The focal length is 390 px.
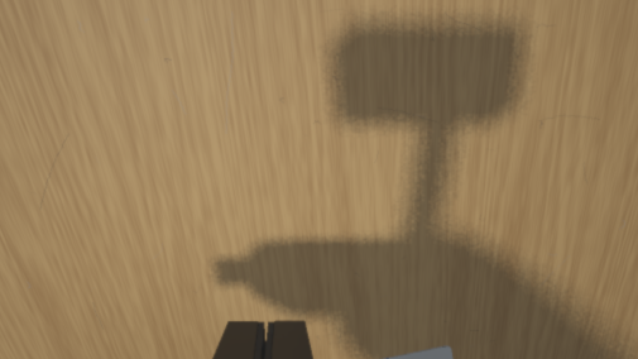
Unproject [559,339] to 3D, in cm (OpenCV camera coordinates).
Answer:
(13.1, 8.8, 22.2)

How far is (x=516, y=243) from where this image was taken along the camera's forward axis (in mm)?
196

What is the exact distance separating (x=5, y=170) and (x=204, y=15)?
11.2cm

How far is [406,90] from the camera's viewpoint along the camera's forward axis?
16.4 cm

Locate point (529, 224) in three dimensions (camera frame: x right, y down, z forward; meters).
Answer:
(0.100, 0.021, 0.193)

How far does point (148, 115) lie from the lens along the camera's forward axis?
158mm

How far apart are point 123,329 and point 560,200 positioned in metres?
0.227

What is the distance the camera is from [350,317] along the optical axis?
0.676ft

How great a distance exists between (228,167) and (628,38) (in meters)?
0.170

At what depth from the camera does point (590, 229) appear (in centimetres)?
19.7

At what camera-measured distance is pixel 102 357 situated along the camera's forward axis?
204 millimetres

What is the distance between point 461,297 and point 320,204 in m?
0.093

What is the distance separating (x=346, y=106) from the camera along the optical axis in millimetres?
164

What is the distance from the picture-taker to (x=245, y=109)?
0.527 ft

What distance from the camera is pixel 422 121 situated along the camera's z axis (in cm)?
16.9

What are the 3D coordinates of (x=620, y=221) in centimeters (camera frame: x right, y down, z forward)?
(14.3, 2.0, 19.6)
